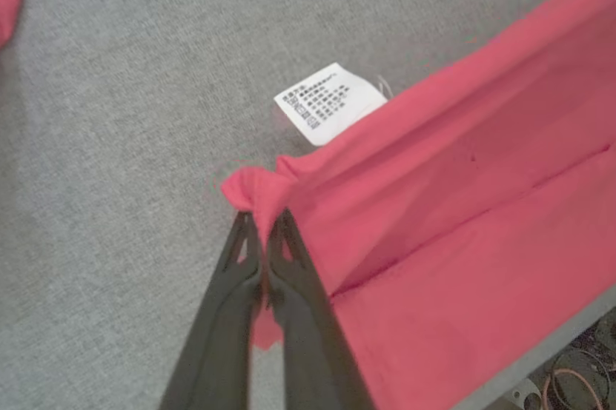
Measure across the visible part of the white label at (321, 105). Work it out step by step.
True size ~ 3.8 cm
Opposite edges: (294, 124), (361, 78)
Apparent size = sqrt((361 - 294)**2 + (124 - 78)**2) = 81 px
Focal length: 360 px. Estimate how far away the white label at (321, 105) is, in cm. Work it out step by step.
Distance = focal length * true size / apparent size = 360 * 3.8 / 81 = 16.9 cm
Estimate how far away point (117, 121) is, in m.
0.157
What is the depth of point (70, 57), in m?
0.155
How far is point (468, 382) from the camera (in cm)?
18.1
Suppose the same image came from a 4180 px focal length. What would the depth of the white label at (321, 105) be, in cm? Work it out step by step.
Distance = focal length * true size / apparent size = 4180 * 3.8 / 81 = 196.1 cm
